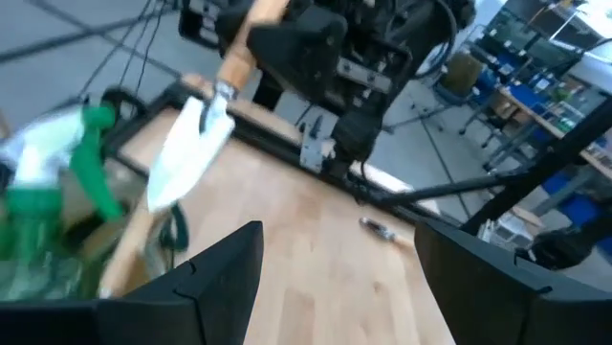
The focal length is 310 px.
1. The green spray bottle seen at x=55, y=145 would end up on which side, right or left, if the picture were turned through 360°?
left
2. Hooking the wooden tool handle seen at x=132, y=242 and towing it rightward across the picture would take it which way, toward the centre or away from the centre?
toward the centre
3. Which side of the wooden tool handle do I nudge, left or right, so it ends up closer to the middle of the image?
left
